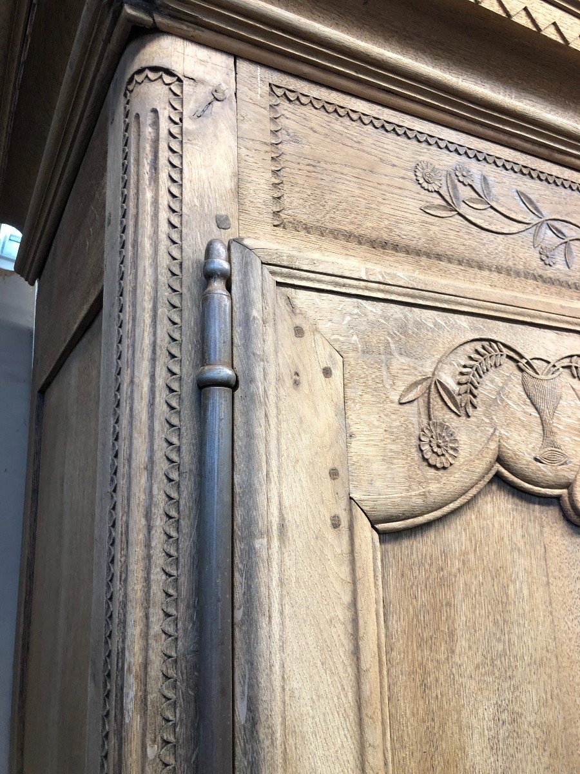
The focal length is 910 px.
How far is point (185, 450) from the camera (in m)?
0.844
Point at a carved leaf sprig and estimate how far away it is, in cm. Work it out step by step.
Pixel: (478, 372)
Endpoints: (461, 407), (494, 341)
Span in pixels = √((494 - 461)² + (407 - 341)²) = 74 px
Real span ≈ 8.0 cm
Depth = focal length · real span / span in pixels = 910 · 8.0 / 74 = 98.4 cm
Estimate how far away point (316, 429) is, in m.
0.889
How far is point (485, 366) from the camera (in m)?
0.995
